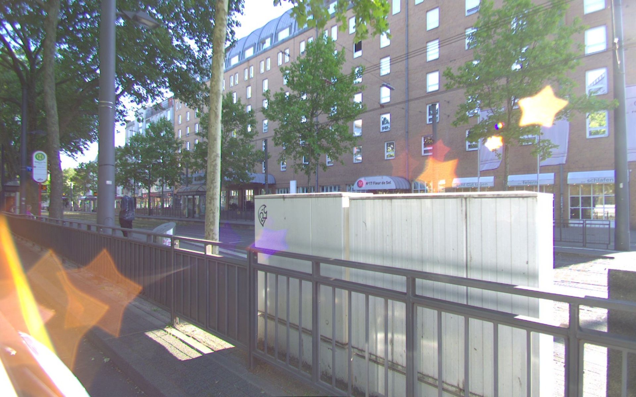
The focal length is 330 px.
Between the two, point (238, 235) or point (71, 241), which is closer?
point (71, 241)

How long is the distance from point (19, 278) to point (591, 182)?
28.6 metres

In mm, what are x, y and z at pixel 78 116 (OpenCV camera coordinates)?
(-13936, -4690, 19639)

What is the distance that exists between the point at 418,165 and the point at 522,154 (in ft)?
27.0

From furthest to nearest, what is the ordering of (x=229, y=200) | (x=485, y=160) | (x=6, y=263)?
(x=229, y=200) → (x=485, y=160) → (x=6, y=263)

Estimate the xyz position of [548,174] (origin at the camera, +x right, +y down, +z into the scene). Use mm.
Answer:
(16668, -1601, 23391)

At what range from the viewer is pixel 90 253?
19.5ft

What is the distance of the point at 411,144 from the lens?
30698mm

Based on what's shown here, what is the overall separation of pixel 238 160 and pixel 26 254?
21844 millimetres

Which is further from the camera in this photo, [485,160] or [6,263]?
[485,160]

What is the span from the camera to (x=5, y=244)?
11.8 meters

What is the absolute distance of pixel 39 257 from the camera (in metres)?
8.64

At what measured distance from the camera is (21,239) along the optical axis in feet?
40.7

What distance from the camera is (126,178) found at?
43914mm

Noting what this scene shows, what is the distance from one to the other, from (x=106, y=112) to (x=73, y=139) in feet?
126

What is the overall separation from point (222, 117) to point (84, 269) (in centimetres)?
409

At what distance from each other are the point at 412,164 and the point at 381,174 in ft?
10.9

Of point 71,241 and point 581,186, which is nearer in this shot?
point 71,241

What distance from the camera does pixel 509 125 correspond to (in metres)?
13.5

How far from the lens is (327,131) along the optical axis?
65.2 ft

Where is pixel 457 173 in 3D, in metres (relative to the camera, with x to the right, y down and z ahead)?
(12.14, -1.92, 27.81)

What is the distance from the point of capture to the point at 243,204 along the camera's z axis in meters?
49.5

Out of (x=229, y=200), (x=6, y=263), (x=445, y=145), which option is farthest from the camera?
(x=229, y=200)
